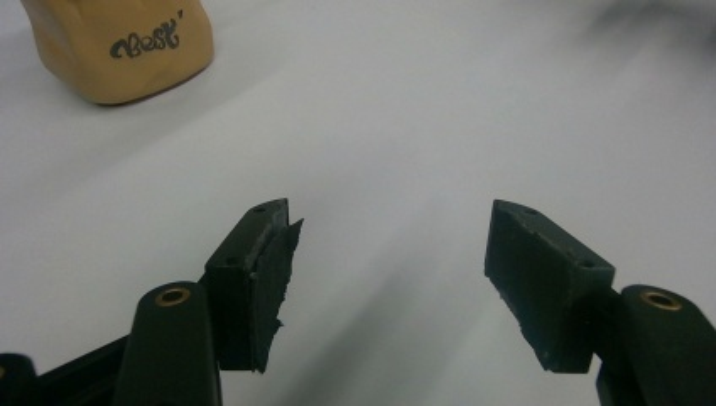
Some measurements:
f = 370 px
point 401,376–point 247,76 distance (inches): 7.3
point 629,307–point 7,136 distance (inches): 10.1
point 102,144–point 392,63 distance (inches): 6.9
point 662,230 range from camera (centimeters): 19.3
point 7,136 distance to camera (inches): 7.2
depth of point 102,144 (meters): 0.185
